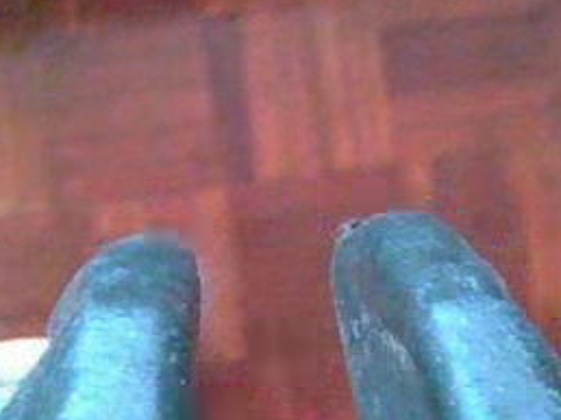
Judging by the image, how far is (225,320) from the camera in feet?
2.233

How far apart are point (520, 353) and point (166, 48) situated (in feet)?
2.077

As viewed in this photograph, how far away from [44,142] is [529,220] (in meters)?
0.385

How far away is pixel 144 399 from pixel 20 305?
640mm

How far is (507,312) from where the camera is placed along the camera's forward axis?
0.073 meters

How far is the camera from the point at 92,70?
671 mm

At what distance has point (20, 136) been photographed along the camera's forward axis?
66.7cm

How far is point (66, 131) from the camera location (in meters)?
0.671

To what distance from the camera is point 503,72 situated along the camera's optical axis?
0.697 meters

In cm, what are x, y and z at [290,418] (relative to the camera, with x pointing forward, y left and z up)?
(68.6, -0.6, -16.4)

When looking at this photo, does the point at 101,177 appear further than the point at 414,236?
Yes

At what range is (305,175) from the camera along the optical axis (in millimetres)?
688

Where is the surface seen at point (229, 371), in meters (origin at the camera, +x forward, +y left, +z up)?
(0.680, 0.042, -0.125)

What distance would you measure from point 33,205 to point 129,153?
0.278 ft

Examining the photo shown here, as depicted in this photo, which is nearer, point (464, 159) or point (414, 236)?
point (414, 236)

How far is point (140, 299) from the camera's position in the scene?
75mm

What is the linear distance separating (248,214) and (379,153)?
0.113 metres

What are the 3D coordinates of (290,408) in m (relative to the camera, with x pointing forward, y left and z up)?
(0.686, -0.006, -0.155)

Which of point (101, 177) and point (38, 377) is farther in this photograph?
point (101, 177)

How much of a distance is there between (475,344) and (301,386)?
63.2cm

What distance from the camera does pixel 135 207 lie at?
67.7cm
